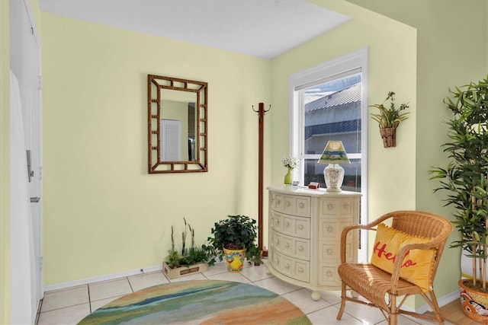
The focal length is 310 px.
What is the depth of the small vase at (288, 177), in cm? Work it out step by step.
Edge pixels: (288, 168), (288, 185)
Physical size: about 18.3 cm
Size in pixels = 185 - 168 = 17 px
Depth = focal length * physical size / size in pixels = 310 * 18.3 / 17 = 333.7 cm
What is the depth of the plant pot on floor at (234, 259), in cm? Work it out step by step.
Edge pixels: (234, 249), (234, 271)
Physical size: about 23.9 cm
Size in pixels = 271 - 249 = 22 px
Depth = focal length * physical size / size in pixels = 310 * 23.9 / 22 = 336.8 cm
